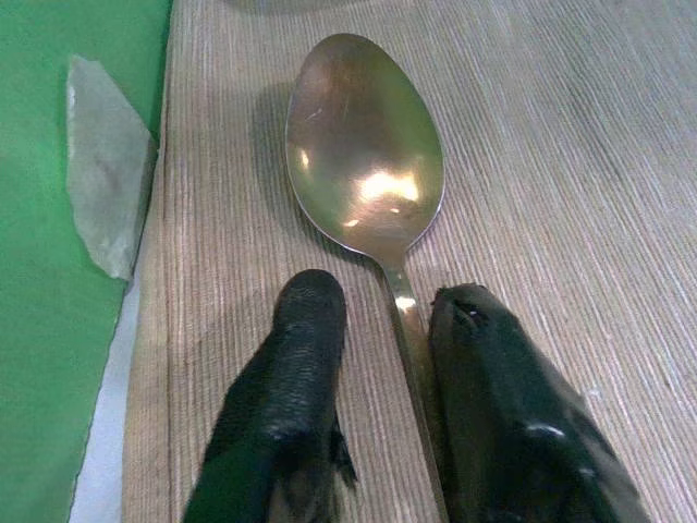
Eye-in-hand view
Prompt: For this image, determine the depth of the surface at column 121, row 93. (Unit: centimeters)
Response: Its depth is about 11.1 centimeters.

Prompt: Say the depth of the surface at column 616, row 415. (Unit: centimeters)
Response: 9.5 centimeters from the camera.

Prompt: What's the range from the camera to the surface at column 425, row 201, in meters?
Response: The surface at column 425, row 201 sits about 0.116 meters away.

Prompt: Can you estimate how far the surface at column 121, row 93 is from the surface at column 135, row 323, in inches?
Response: I'd say 2.3 inches.

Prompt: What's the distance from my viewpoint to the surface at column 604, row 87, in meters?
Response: Approximately 0.134 meters.

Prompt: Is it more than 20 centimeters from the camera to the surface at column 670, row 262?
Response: no

